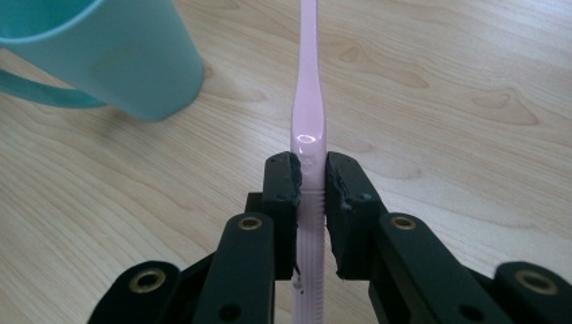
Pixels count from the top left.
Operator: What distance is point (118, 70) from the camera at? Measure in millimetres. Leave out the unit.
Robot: 160
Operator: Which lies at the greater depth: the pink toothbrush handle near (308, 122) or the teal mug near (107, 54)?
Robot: teal mug
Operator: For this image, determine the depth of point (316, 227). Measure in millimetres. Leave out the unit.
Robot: 98
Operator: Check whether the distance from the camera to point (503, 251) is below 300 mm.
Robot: yes
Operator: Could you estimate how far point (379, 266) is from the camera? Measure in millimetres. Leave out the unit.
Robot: 74
